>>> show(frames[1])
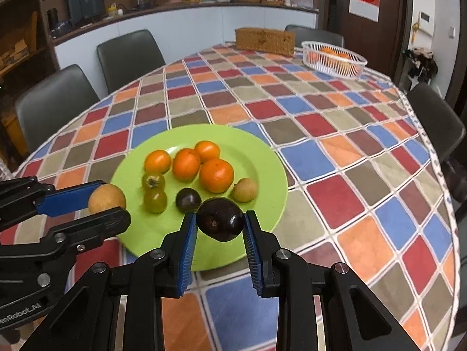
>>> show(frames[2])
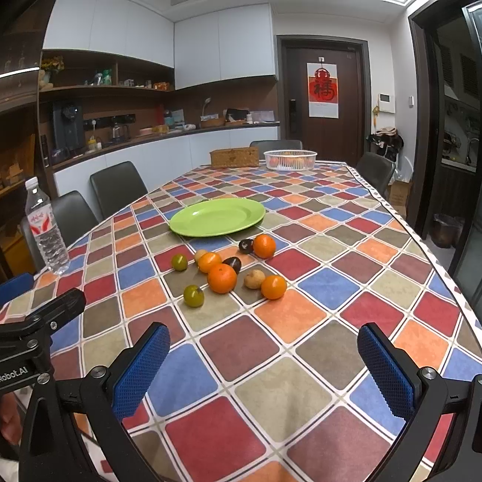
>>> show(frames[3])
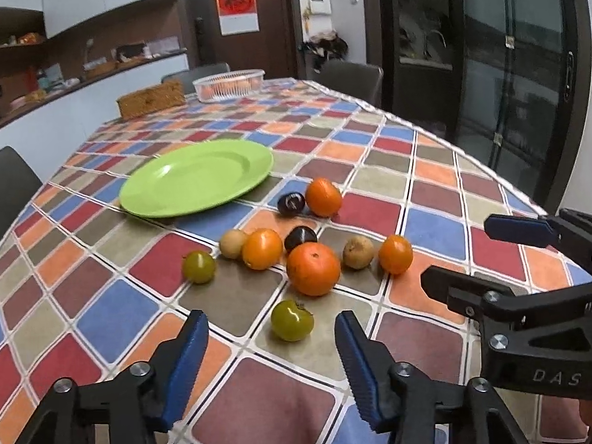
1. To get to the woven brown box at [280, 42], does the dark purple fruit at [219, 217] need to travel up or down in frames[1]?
up
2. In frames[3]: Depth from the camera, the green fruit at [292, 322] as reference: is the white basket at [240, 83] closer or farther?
farther
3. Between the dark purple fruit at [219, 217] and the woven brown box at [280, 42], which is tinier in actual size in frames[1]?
dark purple fruit
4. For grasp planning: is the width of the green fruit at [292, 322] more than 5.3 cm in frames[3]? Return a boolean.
False
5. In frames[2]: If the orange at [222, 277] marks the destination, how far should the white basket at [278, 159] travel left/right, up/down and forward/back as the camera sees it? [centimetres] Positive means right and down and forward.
-11.9, +46.9, -69.8
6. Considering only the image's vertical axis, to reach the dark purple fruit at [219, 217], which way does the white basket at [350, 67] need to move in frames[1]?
down
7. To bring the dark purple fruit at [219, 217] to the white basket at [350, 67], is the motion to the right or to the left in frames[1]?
right
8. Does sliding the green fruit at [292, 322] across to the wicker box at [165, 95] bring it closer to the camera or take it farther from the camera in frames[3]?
farther
